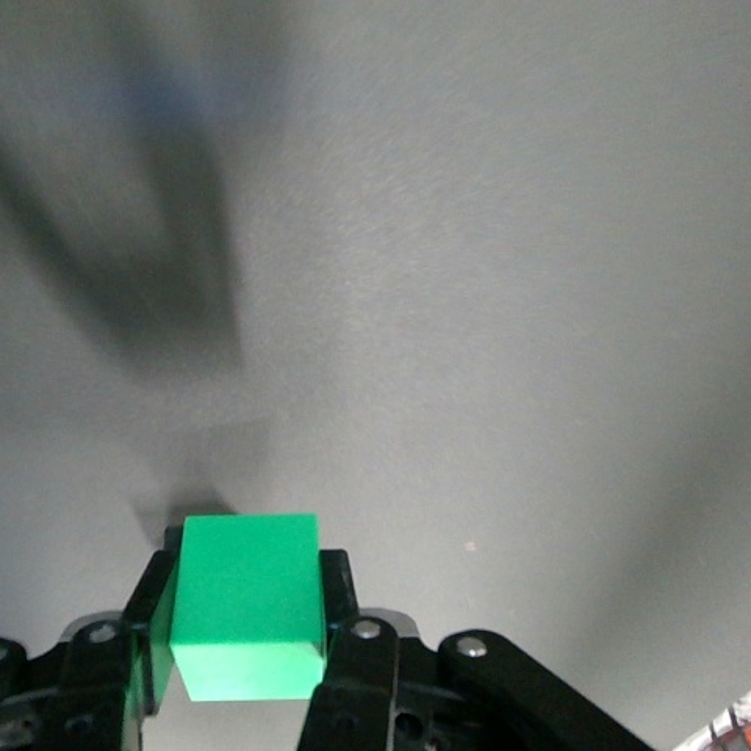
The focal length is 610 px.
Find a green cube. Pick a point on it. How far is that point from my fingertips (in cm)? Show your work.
Where the fingertips would meet: at (251, 611), depth ≈ 16.4 cm
Green cube: at (247, 637), depth ≈ 13.3 cm
Forward = object depth - fingertip depth = 13.3 - 16.4 = -3.1 cm
Right of the fingertips ≈ 0.1 cm
Down from the fingertips ≈ -0.6 cm
Distance = sqrt(forward^2 + right^2 + down^2) = sqrt((-3.1)^2 + 0.1^2 + (-0.6)^2) = 3.2 cm
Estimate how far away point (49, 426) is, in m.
0.214
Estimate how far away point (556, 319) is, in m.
0.202
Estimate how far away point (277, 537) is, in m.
0.150
